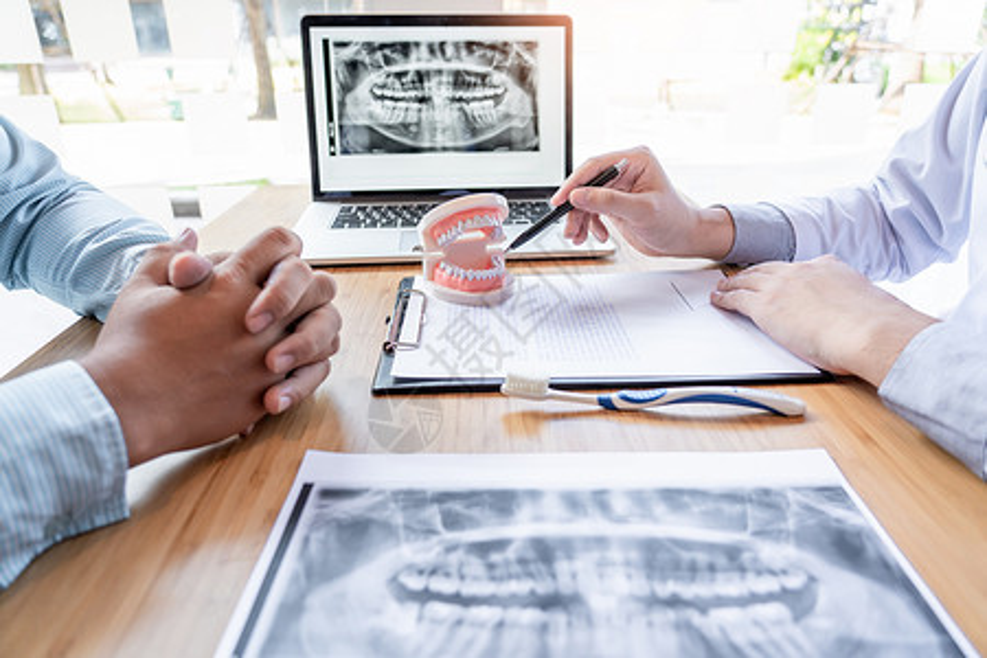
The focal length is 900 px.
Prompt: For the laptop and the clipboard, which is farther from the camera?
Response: laptop

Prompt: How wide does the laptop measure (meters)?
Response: 0.274

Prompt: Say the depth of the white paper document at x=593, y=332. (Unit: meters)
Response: 0.636

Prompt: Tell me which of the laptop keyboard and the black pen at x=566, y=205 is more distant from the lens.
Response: laptop keyboard

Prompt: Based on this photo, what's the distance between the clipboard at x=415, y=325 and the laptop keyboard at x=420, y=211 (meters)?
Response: 0.267

